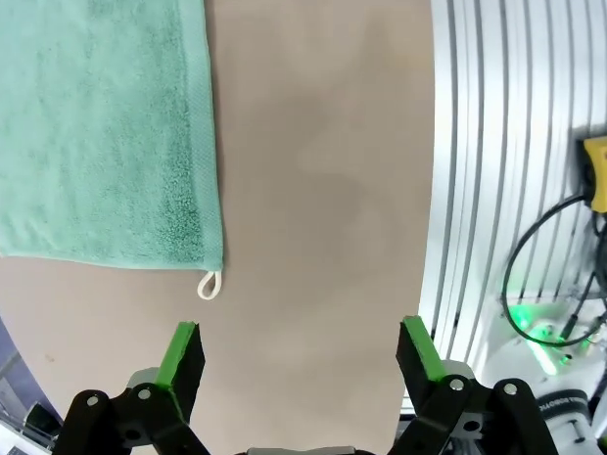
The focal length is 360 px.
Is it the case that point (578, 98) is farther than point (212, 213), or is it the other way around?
point (578, 98)

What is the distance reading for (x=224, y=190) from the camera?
10.37 inches

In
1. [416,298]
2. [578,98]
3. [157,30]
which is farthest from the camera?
[578,98]

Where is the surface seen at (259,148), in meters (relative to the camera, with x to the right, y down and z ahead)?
(-0.031, -0.056, 0.246)

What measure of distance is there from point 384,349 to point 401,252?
9.9 centimetres

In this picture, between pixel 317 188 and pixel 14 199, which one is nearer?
pixel 317 188

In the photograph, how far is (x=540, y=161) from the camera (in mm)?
343

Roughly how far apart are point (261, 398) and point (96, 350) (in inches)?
8.65

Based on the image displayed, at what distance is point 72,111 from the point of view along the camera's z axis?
0.828ft

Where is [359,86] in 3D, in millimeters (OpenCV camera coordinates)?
(37, -92, 219)

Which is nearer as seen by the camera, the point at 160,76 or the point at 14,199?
the point at 160,76

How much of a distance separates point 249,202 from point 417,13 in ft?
0.591

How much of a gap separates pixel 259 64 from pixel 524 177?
0.317 meters

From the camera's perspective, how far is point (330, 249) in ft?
0.883

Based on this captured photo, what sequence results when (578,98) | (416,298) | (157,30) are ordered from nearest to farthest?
(157,30)
(416,298)
(578,98)

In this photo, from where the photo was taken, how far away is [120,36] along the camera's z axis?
0.222m

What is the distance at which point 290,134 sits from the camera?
9.40 inches

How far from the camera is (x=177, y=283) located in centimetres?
30.6

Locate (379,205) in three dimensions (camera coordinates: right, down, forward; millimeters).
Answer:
(54, -15, 250)

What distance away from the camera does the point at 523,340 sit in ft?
1.335

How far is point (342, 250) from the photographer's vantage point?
26.8cm

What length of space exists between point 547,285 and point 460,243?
0.157 m

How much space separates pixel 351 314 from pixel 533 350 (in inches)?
11.69
